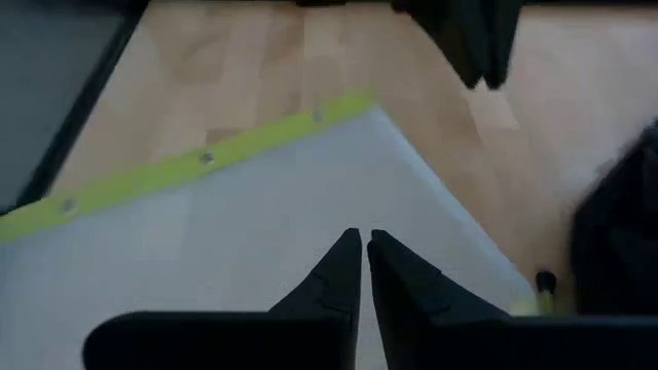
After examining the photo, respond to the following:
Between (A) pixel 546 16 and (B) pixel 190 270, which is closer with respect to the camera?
(B) pixel 190 270

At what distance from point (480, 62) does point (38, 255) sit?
1.051ft

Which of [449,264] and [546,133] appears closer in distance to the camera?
[449,264]

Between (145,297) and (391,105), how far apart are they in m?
0.28

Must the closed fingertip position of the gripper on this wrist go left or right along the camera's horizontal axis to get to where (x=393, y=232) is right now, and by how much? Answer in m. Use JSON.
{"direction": "right", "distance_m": 0.040}

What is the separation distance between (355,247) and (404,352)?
0.03m

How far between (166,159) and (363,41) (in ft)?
0.87

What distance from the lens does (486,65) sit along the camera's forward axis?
0.504 feet

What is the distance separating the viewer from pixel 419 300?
2.44 inches

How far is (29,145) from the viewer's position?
0.987 feet

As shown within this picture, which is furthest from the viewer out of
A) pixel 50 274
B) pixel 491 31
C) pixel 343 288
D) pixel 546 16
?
pixel 546 16

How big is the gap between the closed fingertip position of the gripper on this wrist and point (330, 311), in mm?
53

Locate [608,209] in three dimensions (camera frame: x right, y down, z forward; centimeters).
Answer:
(20.9, 1.7, 24.8)

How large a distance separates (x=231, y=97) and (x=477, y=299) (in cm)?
33.0

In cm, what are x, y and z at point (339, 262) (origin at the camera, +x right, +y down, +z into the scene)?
(0.2, 1.8, 7.9)

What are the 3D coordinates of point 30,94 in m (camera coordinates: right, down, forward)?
(-0.305, -0.094, 0.337)

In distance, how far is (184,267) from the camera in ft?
0.80

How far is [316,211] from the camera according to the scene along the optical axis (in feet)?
0.90

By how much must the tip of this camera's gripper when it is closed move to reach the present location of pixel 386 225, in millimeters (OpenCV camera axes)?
(35, 13, 160)

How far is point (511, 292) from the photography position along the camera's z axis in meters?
0.24

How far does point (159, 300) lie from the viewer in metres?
0.23

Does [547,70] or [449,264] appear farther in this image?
[547,70]

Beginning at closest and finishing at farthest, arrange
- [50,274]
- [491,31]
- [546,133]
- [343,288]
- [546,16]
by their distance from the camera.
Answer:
[343,288], [491,31], [50,274], [546,133], [546,16]

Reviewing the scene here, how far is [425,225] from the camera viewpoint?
27.0cm

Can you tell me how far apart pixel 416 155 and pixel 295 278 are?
0.16 meters

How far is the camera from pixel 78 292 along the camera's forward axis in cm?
23.2

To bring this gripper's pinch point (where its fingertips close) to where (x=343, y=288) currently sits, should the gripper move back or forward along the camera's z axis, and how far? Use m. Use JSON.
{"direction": "back", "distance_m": 0.043}
